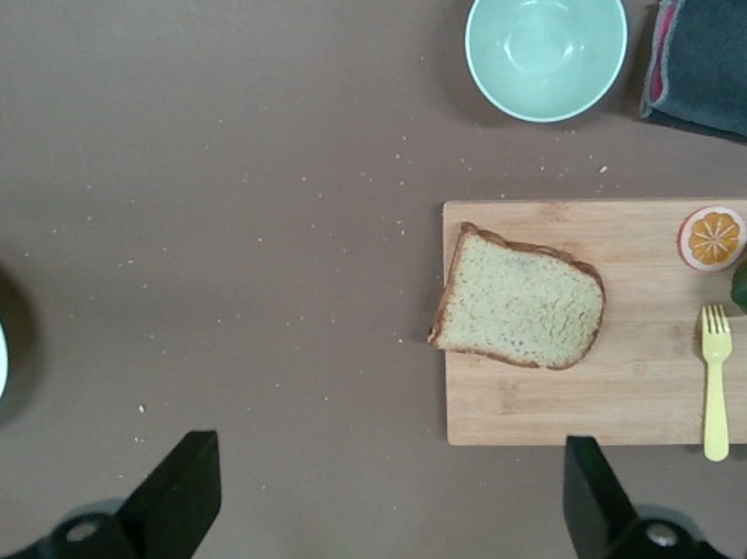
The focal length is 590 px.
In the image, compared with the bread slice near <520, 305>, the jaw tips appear lower.
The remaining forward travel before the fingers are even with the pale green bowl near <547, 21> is 32.5 cm.
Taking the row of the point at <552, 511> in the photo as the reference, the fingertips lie above it.
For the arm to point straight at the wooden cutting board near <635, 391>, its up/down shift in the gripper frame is 13.0 cm down.
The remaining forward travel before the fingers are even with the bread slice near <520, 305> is 34.5 cm.
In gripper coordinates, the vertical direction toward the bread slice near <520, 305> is down.
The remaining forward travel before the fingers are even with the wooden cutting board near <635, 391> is 36.9 cm.
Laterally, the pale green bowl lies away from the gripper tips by 10.3 cm to the right.
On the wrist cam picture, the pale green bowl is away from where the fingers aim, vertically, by 19.4 cm up.
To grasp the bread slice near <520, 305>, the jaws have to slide right.
